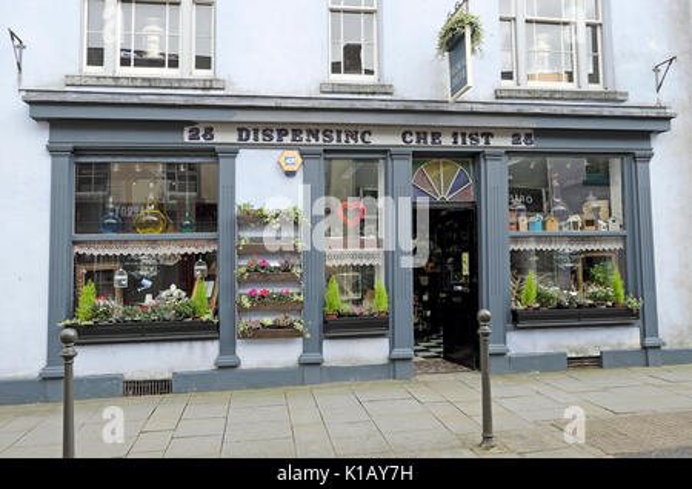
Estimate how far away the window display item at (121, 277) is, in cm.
719.1
